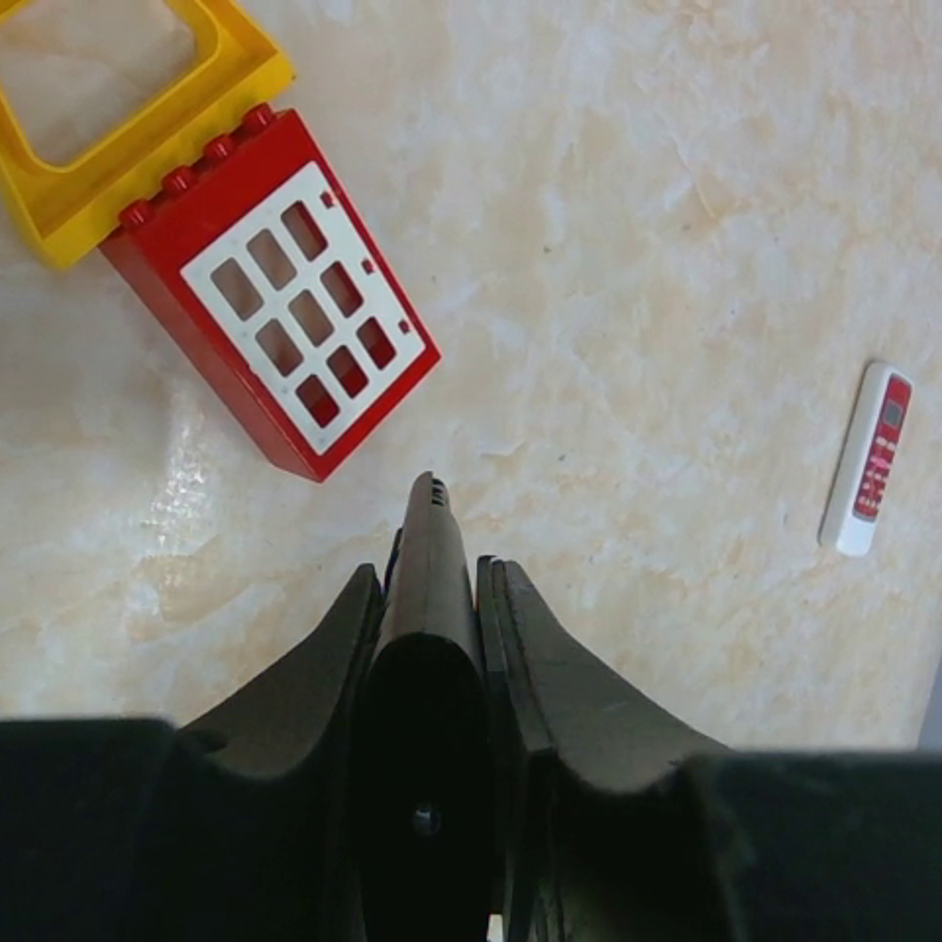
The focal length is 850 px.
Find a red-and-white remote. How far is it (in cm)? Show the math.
Location: (884, 393)
Endpoints: (841, 552), (892, 367)
Apparent size = sqrt((892 - 841)^2 + (552 - 367)^2) = 192 px
True size ≈ 13.4 cm
Distance from the camera = focal length * true size / apparent size = 850 * 13.4 / 192 = 59.3 cm
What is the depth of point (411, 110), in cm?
30.9
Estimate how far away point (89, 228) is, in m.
0.232
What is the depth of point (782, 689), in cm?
60.0
